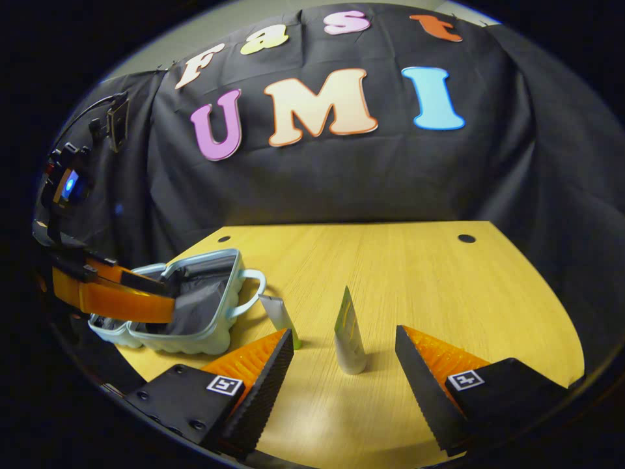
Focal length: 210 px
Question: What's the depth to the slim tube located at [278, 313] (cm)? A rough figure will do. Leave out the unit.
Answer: 24

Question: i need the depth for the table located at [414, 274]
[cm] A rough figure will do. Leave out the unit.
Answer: 40

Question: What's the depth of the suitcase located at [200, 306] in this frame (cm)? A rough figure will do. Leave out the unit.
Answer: 38

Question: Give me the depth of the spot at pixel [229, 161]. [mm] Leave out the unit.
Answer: 753

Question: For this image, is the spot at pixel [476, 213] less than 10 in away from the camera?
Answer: No.

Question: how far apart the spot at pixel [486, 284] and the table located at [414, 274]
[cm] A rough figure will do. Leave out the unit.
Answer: 16

